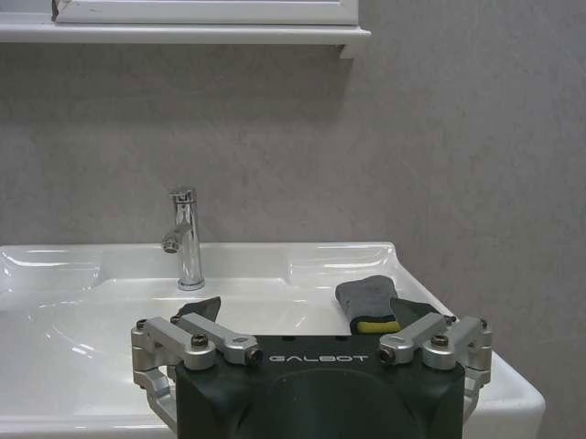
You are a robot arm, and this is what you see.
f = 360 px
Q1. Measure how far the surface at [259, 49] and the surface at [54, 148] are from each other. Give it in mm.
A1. roughly 448 millimeters

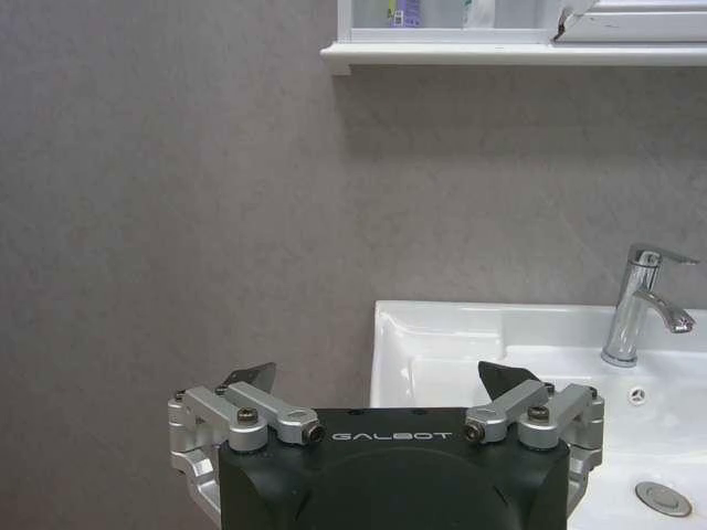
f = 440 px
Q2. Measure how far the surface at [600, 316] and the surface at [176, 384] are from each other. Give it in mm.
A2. roughly 779 millimeters

